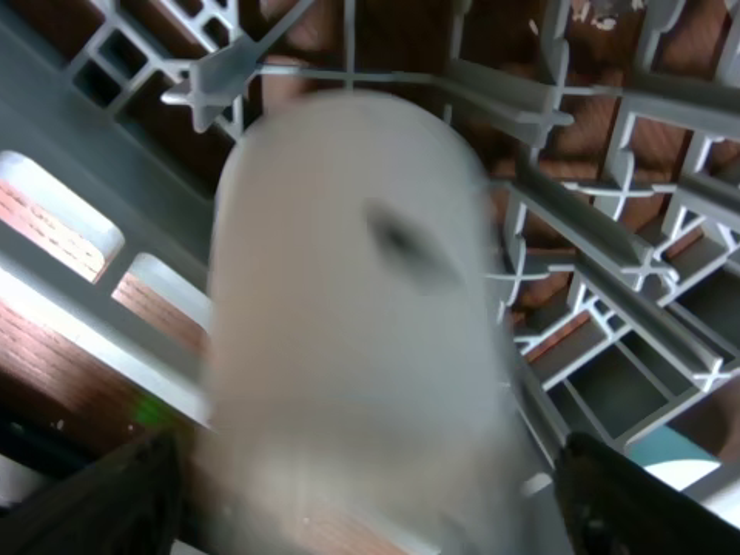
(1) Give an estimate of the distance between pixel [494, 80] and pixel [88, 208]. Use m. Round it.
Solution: Estimated: 0.12 m.
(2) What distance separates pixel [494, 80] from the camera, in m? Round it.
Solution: 0.14 m.
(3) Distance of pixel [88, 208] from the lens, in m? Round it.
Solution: It's roughly 0.13 m from the lens.
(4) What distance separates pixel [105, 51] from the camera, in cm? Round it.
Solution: Depth: 16 cm.
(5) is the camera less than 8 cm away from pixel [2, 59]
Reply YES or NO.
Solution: NO
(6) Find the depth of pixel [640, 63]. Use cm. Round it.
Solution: The camera is 18 cm from pixel [640, 63].
